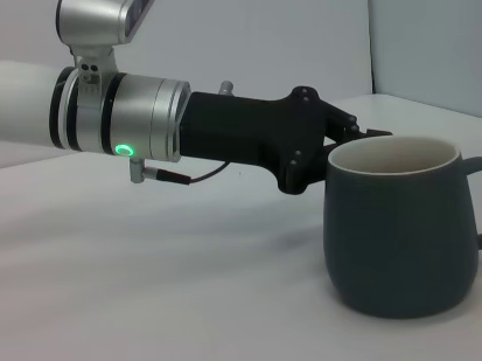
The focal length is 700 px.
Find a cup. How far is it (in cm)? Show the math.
Pixel: (405, 238)
Edges: (415, 318), (423, 137)
Size in pixels = sqrt((423 - 415)^2 + (318 - 137)^2) = 181 px
Real size: about 11.2 cm
Depth = focal length * real size / size in pixels = 700 * 11.2 / 181 = 43.3 cm
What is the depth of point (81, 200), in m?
0.657
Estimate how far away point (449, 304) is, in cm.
41.0
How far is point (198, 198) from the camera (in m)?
0.639
